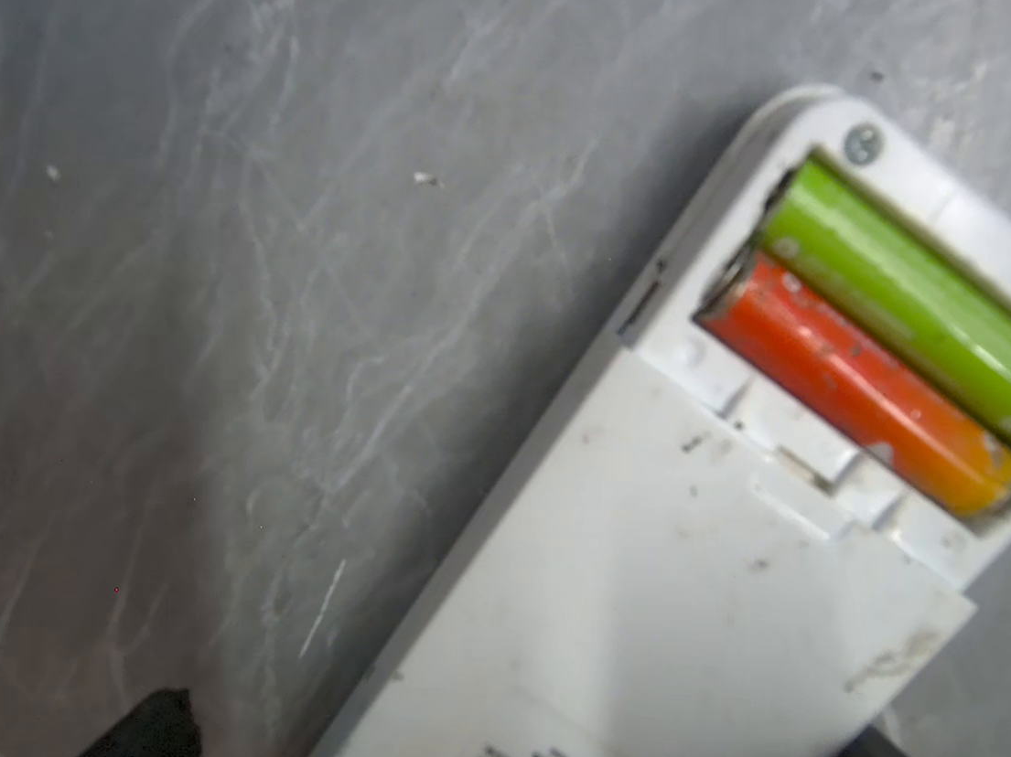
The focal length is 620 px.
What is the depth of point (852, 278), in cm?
7.1
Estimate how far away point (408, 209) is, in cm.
8.4
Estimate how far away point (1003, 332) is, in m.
0.071
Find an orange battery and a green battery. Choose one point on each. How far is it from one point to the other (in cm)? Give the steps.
Orange battery: pixel (763, 314), depth ≈ 7.2 cm
Green battery: pixel (830, 235), depth ≈ 7.0 cm
Gap in the image plane ≈ 1.1 cm
Depth gap = 7.2 − 7.0 = 0.2 cm
Total distance = √(gap in the image plane² + depth gap²) = √(1.1² + 0.2²) = 1.1 cm
